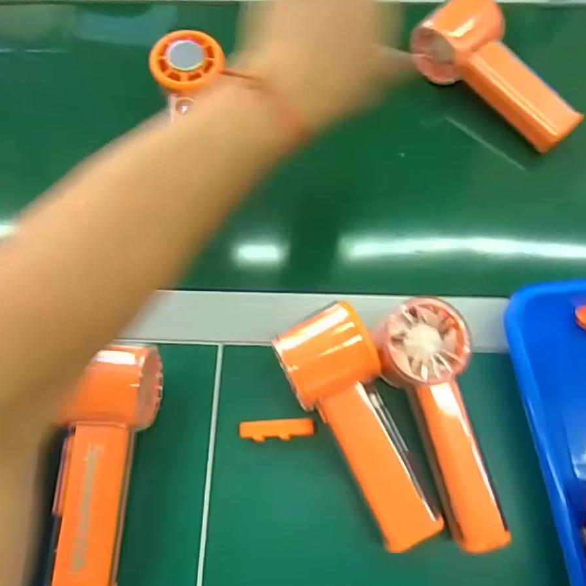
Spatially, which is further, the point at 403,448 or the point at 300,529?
the point at 300,529

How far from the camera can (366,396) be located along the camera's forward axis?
0.329m

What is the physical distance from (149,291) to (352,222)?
0.729 metres

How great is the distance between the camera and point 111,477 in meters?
0.322

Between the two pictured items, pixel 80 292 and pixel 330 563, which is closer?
pixel 80 292

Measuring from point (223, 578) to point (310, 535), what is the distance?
0.223 feet

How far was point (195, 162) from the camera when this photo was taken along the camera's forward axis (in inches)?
8.48

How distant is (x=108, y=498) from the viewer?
12.59 inches

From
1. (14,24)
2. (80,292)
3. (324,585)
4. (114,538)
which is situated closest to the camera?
(80,292)

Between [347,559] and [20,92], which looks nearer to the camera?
[347,559]

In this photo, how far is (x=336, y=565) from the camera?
14.71 inches

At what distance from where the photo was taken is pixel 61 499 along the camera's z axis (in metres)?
0.316

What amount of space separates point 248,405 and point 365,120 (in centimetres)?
62.2

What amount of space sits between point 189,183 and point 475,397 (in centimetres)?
27.5

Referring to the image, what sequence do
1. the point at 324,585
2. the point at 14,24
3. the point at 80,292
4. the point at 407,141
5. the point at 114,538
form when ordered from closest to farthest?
the point at 80,292 < the point at 114,538 < the point at 324,585 < the point at 14,24 < the point at 407,141

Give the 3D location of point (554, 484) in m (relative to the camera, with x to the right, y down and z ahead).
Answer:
(0.165, 0.120, 0.314)

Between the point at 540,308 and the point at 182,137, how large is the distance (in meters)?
0.283

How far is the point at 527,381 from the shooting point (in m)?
0.335

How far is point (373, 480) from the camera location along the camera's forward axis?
319 mm

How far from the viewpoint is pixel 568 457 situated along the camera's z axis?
34.3cm

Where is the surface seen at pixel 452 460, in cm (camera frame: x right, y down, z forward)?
(9.9, 10.3, 31.0)

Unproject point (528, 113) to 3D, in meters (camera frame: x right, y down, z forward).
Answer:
(0.197, -0.150, 0.408)

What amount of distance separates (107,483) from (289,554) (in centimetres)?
14.4
